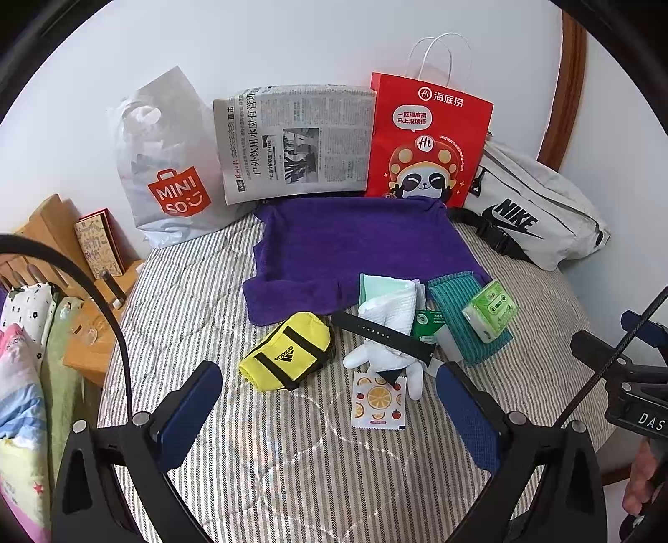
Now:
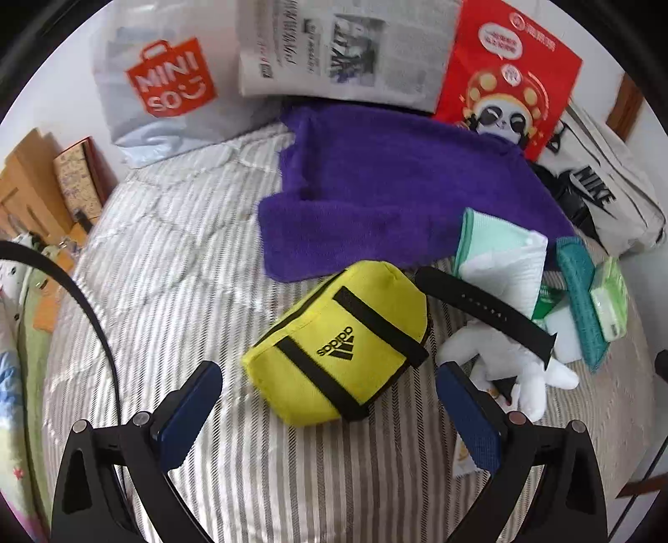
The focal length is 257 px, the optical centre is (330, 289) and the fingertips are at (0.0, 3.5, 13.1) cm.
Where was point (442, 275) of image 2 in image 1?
[345, 315]
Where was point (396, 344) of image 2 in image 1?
[313, 352]
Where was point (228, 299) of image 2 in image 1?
[230, 336]
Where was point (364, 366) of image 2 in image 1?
[297, 364]
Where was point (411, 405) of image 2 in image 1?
[328, 385]
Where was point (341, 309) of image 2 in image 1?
[287, 338]
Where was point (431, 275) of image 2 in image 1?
[339, 315]
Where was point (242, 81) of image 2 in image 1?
[225, 194]
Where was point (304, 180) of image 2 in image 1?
[268, 267]
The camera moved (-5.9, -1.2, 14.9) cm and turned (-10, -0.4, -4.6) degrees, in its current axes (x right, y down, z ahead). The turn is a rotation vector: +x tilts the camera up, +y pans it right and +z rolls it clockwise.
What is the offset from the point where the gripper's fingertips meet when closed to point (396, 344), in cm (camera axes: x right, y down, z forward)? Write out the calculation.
Same point in image 1: (313, 352)
Lens distortion: small
With the camera's turn undone = (313, 352) rotated by (10, 0.4, 4.6) degrees = (312, 305)
Shift in x = 312 - 396 = -84 px
Pixels from centre = 312 - 330 = -18 px
Depth = (focal length * move right - pixels from centre * move ahead) / shift = (257 * (-5.9) - (-18) * 14.9) / (-84) = (-1516.3 - (-268.2)) / (-84) = -1248.1 / (-84) = 14.9 cm
Right of the camera ≈ 4.0 cm
Down from the camera ≈ 3.3 cm
From the fingertips = (right, down, depth) - fingertips = (4.0, 3.3, 14.9) - (0.0, 3.5, 13.1) = (4.0, -0.2, 1.8) cm
Between the fingers? no
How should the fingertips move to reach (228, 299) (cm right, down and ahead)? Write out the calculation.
Same point in image 1: (230, 336)
Lens distortion: too large to triangulate
Depth ≈ 17.5 cm
Right of the camera ≈ -7.3 cm
Down from the camera ≈ 0.7 cm
From the fingertips = (right, down, depth) - fingertips = (-7.3, 0.7, 17.5) - (0.0, 3.5, 13.1) = (-7.3, -2.8, 4.4) cm
Between the fingers? no
